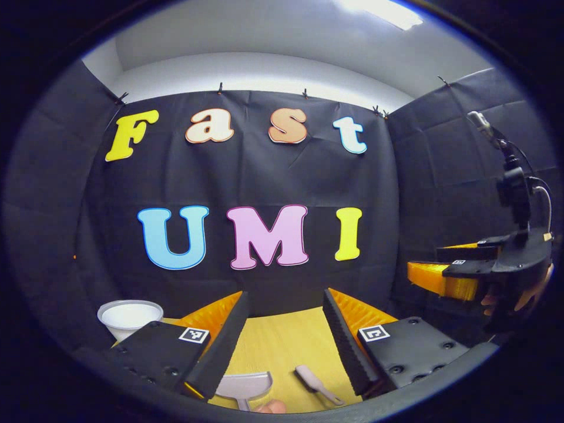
<question>depth from camera for the spot at pixel 171,283
Reply in plain English.</question>
<answer>The spot at pixel 171,283 is at a depth of 48 centimeters.</answer>
<question>Quick check: how far is the spot at pixel 147,178 from the spot at pixel 366,114? Reply in plain English.</question>
<answer>Between the spot at pixel 147,178 and the spot at pixel 366,114, the distance is 97 centimeters.</answer>
<question>Quick one: depth of the spot at pixel 366,114? Reply in plain English.</question>
<answer>The spot at pixel 366,114 sits 74 centimeters from the camera.</answer>
<question>the depth at the spot at pixel 225,254? Reply in plain English.</question>
<answer>From where the picture was taken, the spot at pixel 225,254 is about 55 centimeters away.</answer>
<question>Distance of the spot at pixel 183,158 from the lens? Reply in plain English.</question>
<answer>Measured from the camera, the spot at pixel 183,158 is 51 centimeters away.</answer>
<question>What's the camera's distance to the spot at pixel 238,144? Reply in plain English.</question>
<answer>The spot at pixel 238,144 has a depth from the camera of 56 centimeters.</answer>
